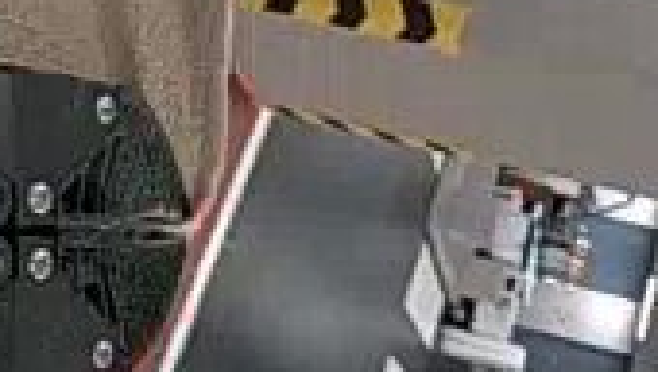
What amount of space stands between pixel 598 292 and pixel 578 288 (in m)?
0.33

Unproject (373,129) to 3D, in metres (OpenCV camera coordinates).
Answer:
(0.161, -0.188, 2.873)

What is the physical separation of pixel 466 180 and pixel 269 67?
4498 millimetres

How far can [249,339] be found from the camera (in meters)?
3.58

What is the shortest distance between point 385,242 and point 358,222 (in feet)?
2.37

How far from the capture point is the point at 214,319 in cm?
319.6

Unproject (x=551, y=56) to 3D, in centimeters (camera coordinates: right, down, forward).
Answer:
(55.1, -32.1, 203.2)

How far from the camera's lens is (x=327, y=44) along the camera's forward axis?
2392 mm

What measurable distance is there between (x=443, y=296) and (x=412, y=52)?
6.09 metres

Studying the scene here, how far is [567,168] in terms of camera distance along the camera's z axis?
8.567 ft

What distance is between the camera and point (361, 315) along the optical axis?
5294mm

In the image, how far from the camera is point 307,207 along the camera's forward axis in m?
3.85

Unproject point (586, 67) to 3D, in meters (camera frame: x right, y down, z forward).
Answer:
(0.637, -0.293, 2.019)

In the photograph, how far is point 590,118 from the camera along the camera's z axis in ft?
7.39

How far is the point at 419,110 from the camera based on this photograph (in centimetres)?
257.7

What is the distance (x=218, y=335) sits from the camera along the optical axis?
129.16 inches
